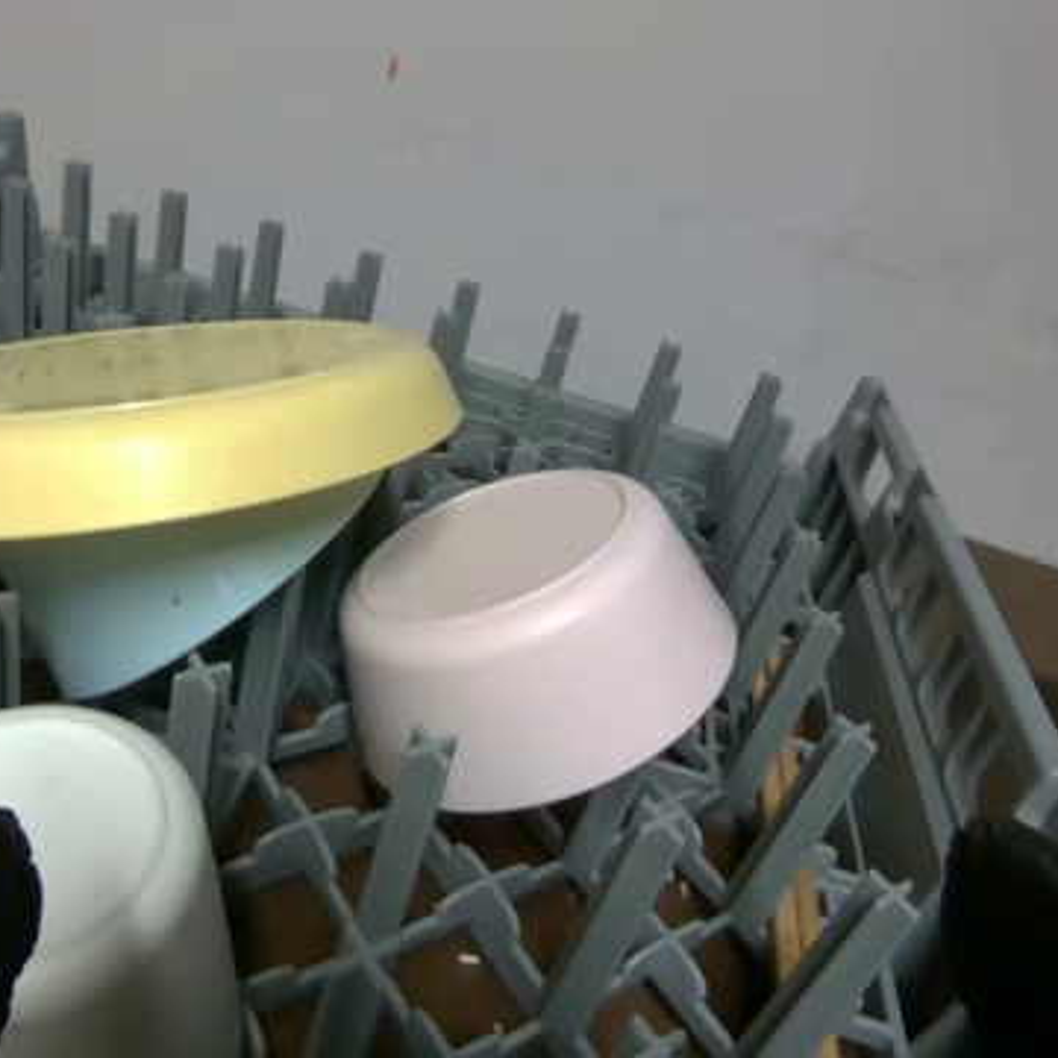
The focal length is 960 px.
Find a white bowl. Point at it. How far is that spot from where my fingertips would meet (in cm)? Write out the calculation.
Where the fingertips would meet: pixel (467, 868), depth ≈ 9.5 cm
White bowl: pixel (539, 630), depth ≈ 23.7 cm
Ahead = object depth − fingertip depth = 23.7 − 9.5 = 14.2 cm
Right of the fingertips ≈ 1.6 cm
Down from the fingertips ≈ -0.9 cm
Distance = √(ahead² + right² + down²) = √(14.2² + 1.6² + (-0.9)²) = 14.3 cm
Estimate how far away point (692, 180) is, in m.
0.542
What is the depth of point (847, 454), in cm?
48.1
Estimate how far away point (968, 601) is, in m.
0.319
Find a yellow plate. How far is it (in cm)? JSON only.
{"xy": [154, 424], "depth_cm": 20.1}
